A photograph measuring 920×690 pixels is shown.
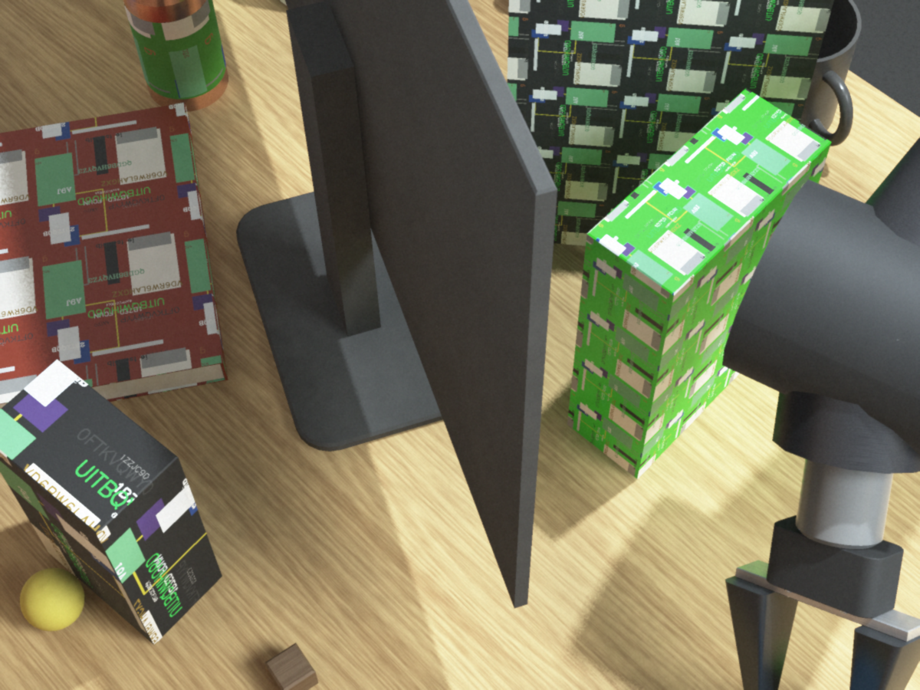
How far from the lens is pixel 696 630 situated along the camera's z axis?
3.074 ft

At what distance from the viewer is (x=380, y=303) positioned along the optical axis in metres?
1.06

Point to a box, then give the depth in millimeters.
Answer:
(681, 277), 813 millimeters

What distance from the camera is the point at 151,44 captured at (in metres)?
1.11

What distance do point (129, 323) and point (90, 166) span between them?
0.15 m

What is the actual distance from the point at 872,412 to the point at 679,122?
314 mm

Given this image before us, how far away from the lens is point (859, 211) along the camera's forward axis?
736 mm

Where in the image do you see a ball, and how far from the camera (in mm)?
(52,599), 913 mm

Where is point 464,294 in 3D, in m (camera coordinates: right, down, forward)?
(0.002, -0.024, 0.694)

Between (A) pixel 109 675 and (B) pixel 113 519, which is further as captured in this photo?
(A) pixel 109 675

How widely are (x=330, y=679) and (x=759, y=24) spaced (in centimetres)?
48.6

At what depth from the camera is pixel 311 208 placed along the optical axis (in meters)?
1.11

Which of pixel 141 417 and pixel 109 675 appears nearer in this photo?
pixel 109 675

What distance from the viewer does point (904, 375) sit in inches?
27.71

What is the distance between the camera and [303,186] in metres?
1.14

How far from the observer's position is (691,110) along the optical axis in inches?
37.90

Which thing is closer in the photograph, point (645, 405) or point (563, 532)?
point (645, 405)

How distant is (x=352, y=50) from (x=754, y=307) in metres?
0.27

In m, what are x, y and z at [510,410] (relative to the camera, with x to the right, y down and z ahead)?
(0.023, 0.030, 0.661)
